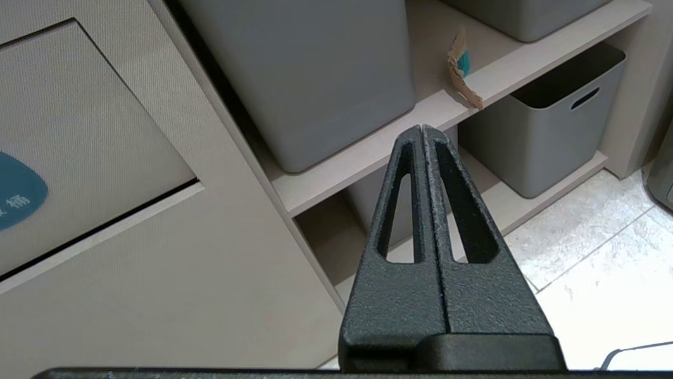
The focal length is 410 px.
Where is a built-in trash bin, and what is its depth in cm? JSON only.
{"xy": [533, 135], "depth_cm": 82.1}
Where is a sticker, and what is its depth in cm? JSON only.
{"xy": [12, 186], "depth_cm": 36.4}
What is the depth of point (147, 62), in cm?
35.7
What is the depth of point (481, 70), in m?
0.707
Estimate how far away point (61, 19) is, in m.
0.309
